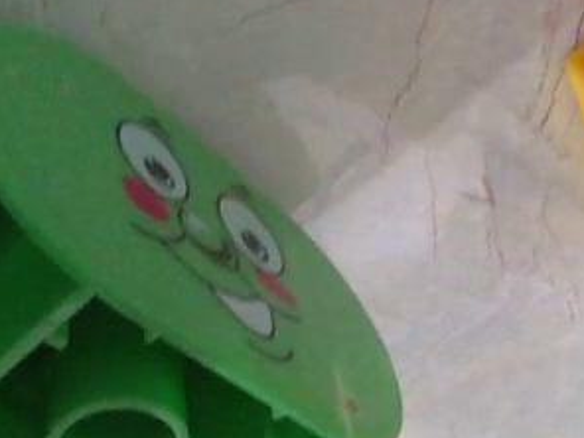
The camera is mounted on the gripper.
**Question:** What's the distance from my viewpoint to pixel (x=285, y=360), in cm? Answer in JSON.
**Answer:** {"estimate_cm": 7.5}

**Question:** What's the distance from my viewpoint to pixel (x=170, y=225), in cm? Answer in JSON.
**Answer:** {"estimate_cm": 7.5}

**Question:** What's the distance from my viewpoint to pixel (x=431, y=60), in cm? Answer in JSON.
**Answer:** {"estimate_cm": 10.2}

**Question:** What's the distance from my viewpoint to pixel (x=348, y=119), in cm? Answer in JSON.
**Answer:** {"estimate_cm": 10.5}

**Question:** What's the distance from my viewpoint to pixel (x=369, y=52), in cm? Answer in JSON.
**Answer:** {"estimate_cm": 9.9}

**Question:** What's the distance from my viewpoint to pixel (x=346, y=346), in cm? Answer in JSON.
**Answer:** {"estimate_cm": 9.1}

